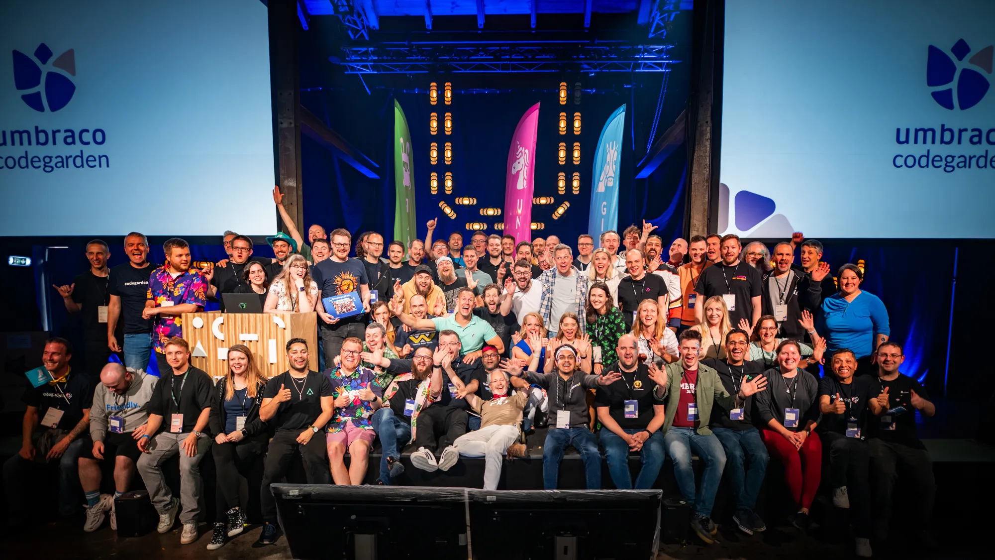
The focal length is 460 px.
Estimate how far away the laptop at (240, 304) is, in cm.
366.6
